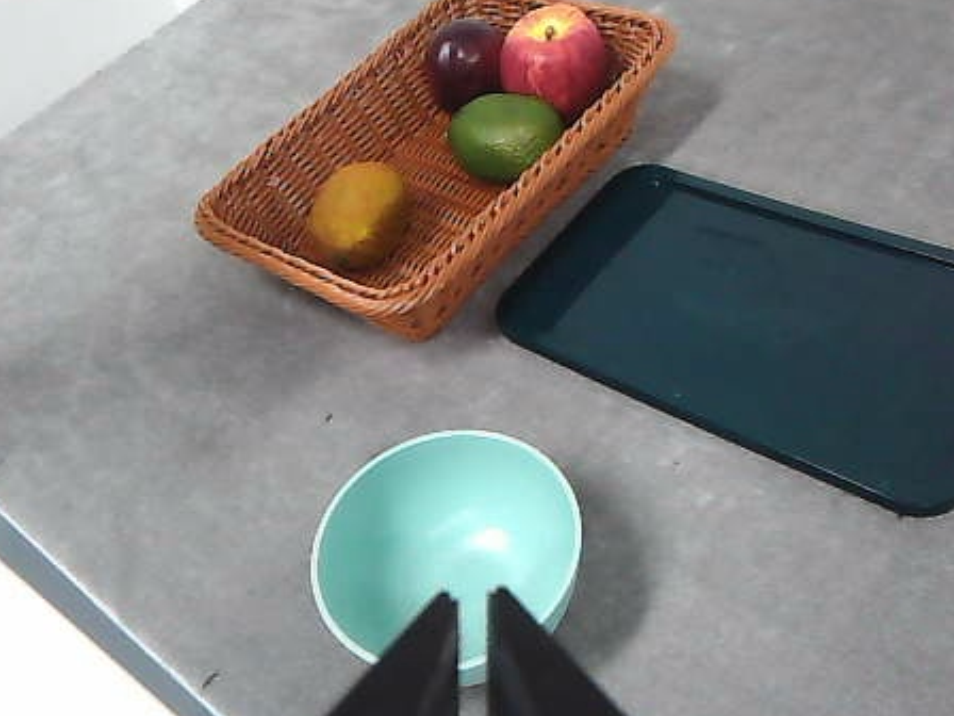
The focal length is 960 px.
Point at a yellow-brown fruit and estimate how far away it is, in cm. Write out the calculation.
Pixel: (360, 212)
Edge pixels: (358, 165), (358, 267)
Size in pixels = 267 − 165 = 102 px
Physical size ≈ 6.3 cm
Depth = focal length × physical size / size in pixels = 960 × 6.3 / 102 = 59.3 cm
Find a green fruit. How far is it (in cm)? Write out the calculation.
Pixel: (505, 135)
Edge pixels: (463, 167), (538, 98)
Size in pixels = √((538 − 463)² + (167 − 98)²) = 102 px
Physical size ≈ 6.3 cm
Depth = focal length × physical size / size in pixels = 960 × 6.3 / 102 = 59.3 cm
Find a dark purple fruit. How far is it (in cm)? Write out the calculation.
Pixel: (461, 58)
Edge pixels: (429, 64), (497, 64)
Size in pixels = 497 − 429 = 68 px
Physical size ≈ 4.7 cm
Depth = focal length × physical size / size in pixels = 960 × 4.7 / 68 = 66.4 cm
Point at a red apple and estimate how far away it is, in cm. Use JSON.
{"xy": [554, 54], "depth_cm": 59.9}
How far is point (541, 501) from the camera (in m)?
0.435
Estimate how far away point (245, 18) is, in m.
0.876
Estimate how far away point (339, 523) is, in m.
0.433
